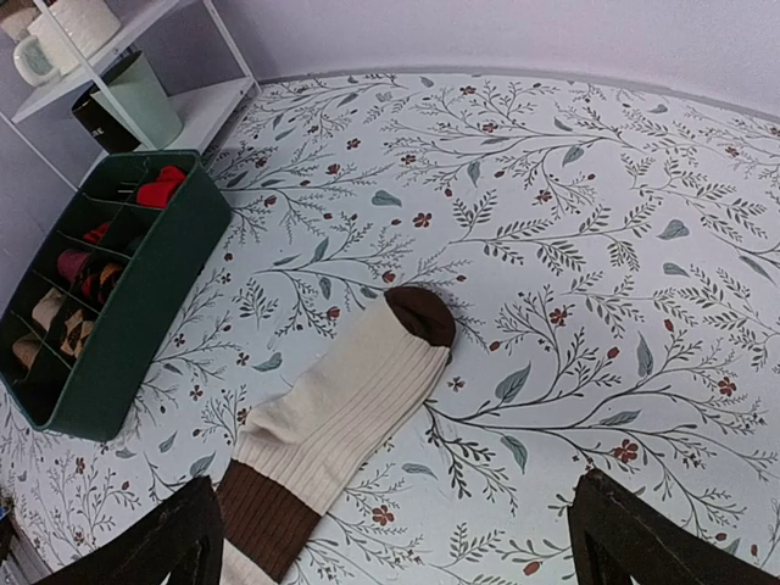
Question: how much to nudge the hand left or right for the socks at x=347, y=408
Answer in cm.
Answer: The lateral offset of the socks at x=347, y=408 from the gripper fingertips is 3.1 cm to the left.

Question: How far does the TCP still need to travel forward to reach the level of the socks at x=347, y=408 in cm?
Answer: The forward distance from the fingertips along the approach axis to the socks at x=347, y=408 is 15.6 cm.

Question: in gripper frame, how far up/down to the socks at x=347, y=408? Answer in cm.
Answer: For the arm to point straight at the socks at x=347, y=408, its up/down shift in the gripper's frame is 10.7 cm down.

